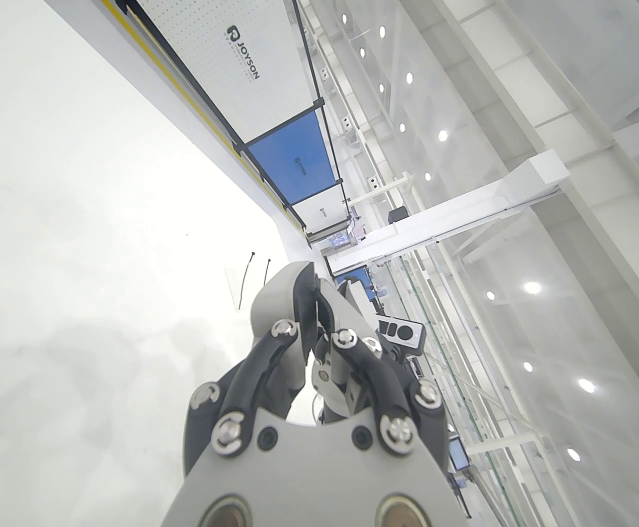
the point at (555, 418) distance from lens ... 325.4 cm
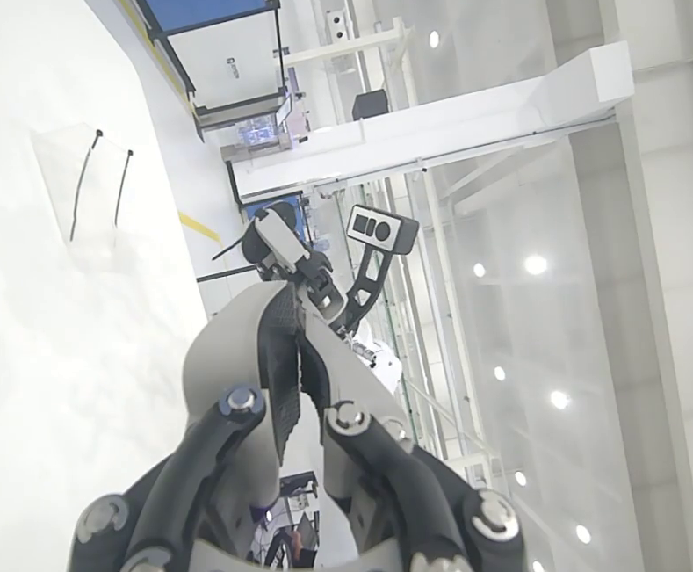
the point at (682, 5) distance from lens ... 275.1 cm
